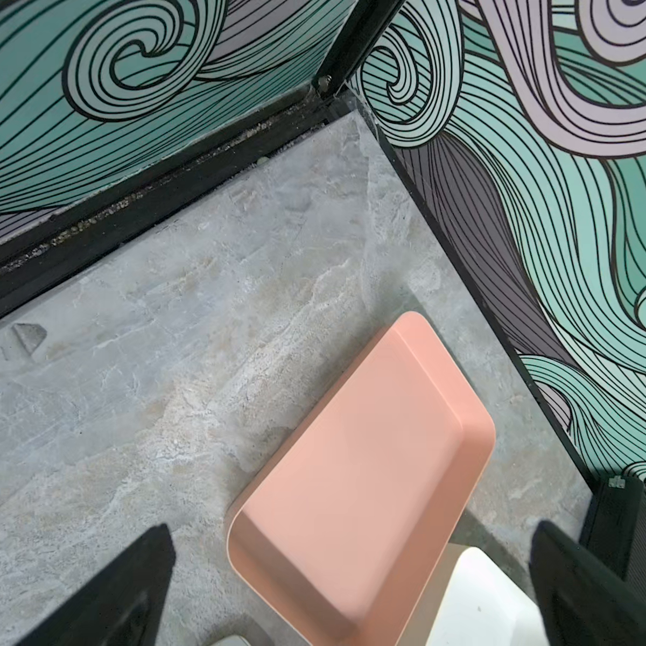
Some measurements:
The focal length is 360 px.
how much further forward from fingertips to the pink tray @ <477, 447>
Reply in plain English. Answer: The remaining forward travel before the fingers are even with the pink tray @ <477, 447> is 25.5 cm.
Should the TCP slide left or right to align with the pink tray @ <477, 447>? Reply in plain English. Answer: Relative to my fingers, the pink tray @ <477, 447> is on my right.
